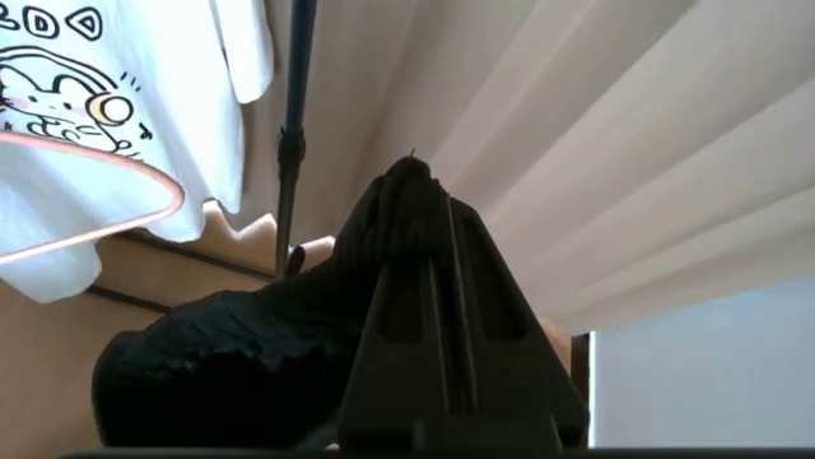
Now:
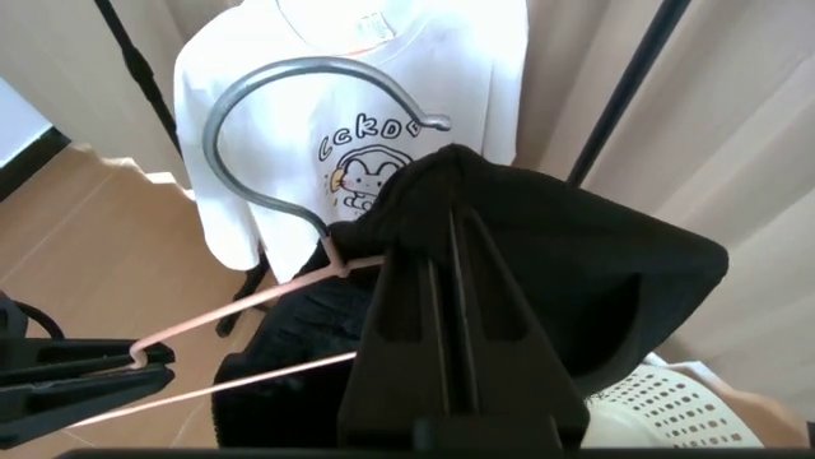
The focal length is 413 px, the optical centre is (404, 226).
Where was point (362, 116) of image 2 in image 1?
out of view
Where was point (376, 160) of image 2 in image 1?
[41, 69]
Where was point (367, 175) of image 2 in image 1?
[40, 92]
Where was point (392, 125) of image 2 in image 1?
[39, 17]
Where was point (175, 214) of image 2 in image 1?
out of view
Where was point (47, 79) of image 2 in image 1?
out of view
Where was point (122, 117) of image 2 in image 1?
out of view
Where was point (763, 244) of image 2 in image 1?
[530, 191]
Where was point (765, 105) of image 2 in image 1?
[516, 44]
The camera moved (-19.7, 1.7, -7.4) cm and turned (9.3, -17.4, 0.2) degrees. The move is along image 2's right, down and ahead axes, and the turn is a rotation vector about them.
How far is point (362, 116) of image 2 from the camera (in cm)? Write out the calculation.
In image 1: out of view, so can't triangulate
Depth: about 56.1 cm
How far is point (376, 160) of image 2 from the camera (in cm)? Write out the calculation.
In image 1: (41, 69)
Lens distortion: small
Corrected for the turn = (41, 69) rotated by (-9.3, 17.4, -0.2) degrees = (230, 163)
Disparity in x = 230 - 376 = -146 px
Pixels from centre = 230 - 404 = -174 px
Depth = (focal length * move right - pixels from centre * move ahead) / disparity = (413 * (-19.7) - (-174) * (-7.4)) / (-146) = (-8136.1 - 1287.6) / (-146) = -9423.7 / (-146) = 64.5 cm
